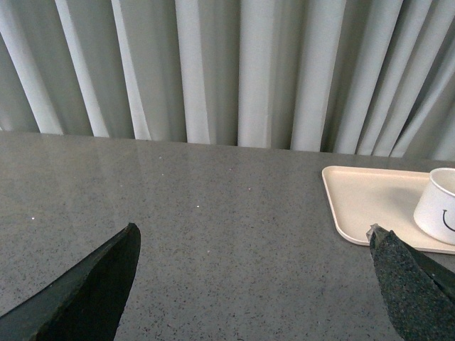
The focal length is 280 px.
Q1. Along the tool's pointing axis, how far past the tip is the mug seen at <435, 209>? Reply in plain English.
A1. The along-axis distance from the fingertips to the mug seen at <435, 209> works out to 248 mm.

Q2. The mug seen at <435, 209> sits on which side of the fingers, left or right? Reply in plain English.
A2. Horizontally, the mug seen at <435, 209> is offset from the gripper to the right.

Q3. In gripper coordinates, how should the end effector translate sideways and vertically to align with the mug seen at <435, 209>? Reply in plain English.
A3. The alignment correction needed for the mug seen at <435, 209> in the gripper frame is 292 mm to the right and 177 mm down.

